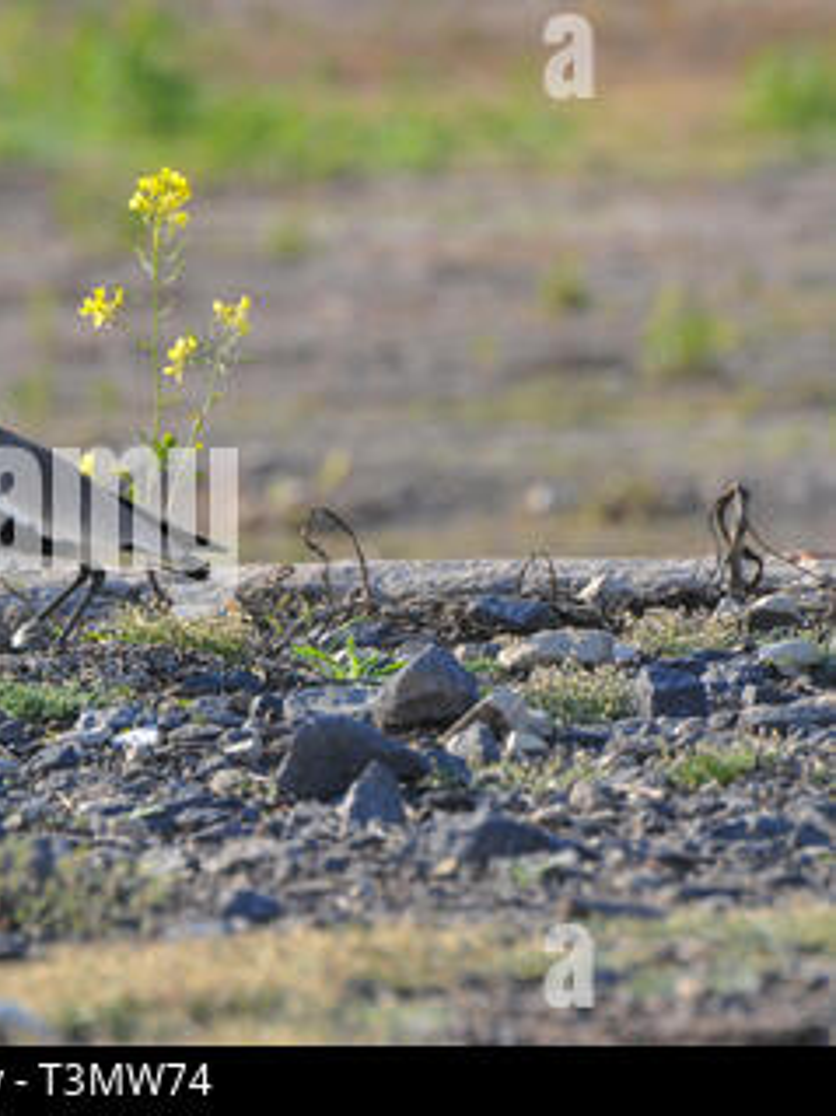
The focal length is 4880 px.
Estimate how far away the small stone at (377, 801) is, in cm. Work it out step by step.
Edges: (374, 761), (373, 830)
True span ≈ 14.2 cm
Span in pixels = √((374 − 373)² + (830 − 761)²) = 69 px
Distance from the camera = focal length × true span ÷ span in pixels = 4880 × 14.2 ÷ 69 = 1004.3 cm
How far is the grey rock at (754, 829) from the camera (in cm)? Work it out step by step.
Edges: (706, 830), (791, 826)
True span ≈ 17.1 cm
Span in pixels = √((791 − 706)² + (830 − 826)²) = 85 px
Distance from the camera = focal length × true span ÷ span in pixels = 4880 × 17.1 ÷ 85 = 981.7 cm
